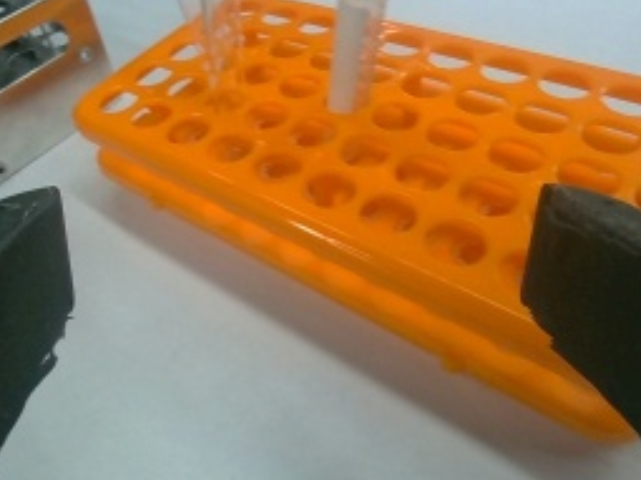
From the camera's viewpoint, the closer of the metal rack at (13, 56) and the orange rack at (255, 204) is the orange rack.
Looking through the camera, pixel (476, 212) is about 17.4 centimeters away.
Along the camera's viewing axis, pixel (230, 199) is 19.3 centimeters out.
